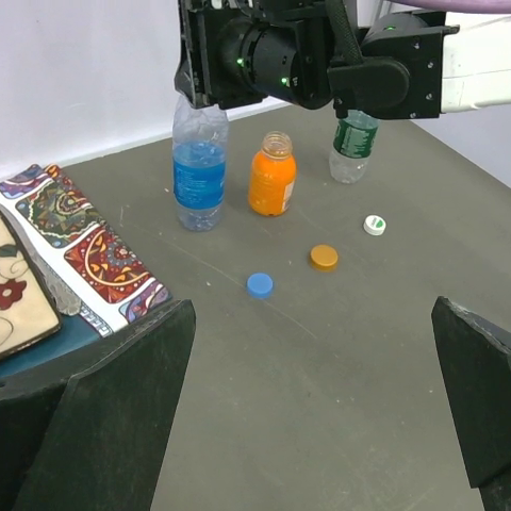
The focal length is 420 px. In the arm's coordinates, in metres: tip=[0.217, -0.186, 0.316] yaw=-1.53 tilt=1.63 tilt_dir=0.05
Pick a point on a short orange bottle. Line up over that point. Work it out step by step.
Short orange bottle: pixel (274, 167)
Spot straight below the gripper: (257, 510)
Error right in the picture ≈ -0.018 m, after correcting for the viewing angle (in raw pixels, the point is right of the landing spot)
Error up in the picture ≈ 0.382 m
Picture right, in the arm's axes = (cos(yaw), sin(yaw)) = (cos(-1.53), sin(-1.53)) = (0.041, -0.999)
Picture up, in the arm's axes = (-sin(yaw), cos(yaw)) = (0.999, 0.041)
Move = error right * picture right + error up * picture up = -0.018 * (0.041, -0.999) + 0.382 * (0.999, 0.041) = (0.381, 0.034) m
Target = tip + move = (0.217, -0.186) + (0.381, 0.034) = (0.598, -0.152) m
Length of the move = sqrt(0.381^2 + 0.034^2) = 0.383 m
Lined up to begin with (within 0.02 m)? 0.383 >= 0.02, so no
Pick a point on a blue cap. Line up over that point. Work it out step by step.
Blue cap: pixel (259, 284)
Spot straight below the gripper: (257, 510)
Error right in the picture ≈ -0.021 m
Error up in the picture ≈ 0.246 m
Picture right, in the arm's axes = (cos(yaw), sin(yaw)) = (cos(-1.53), sin(-1.53)) = (0.041, -0.999)
Picture up, in the arm's axes = (-sin(yaw), cos(yaw)) = (0.999, 0.041)
Move = error right * picture right + error up * picture up = -0.021 * (0.041, -0.999) + 0.246 * (0.999, 0.041) = (0.245, 0.031) m
Target = tip + move = (0.217, -0.186) + (0.245, 0.031) = (0.462, -0.155) m
Length of the move = sqrt(0.245^2 + 0.031^2) = 0.247 m
Lined up to begin with (within 0.02 m)? 0.247 >= 0.02, so no
